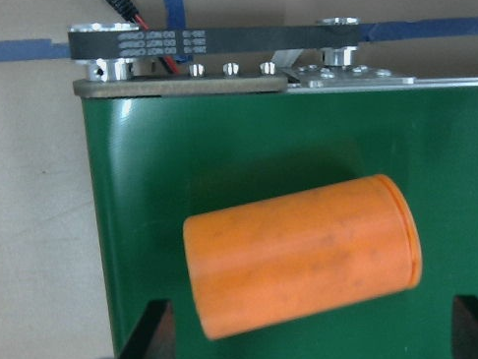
What length does the orange cylinder have? I need it in mm. Answer in a sentence.
Taking its longest dimension, the orange cylinder measures about 83 mm.

Planning a pinch grasp: is the orange cylinder narrower than the 83 mm finger gap?
Yes.

Tell me the distance from the viewpoint to the orange cylinder. I need it in mm. Answer in a sentence.
The distance between the camera and the orange cylinder comes out to 160 mm.

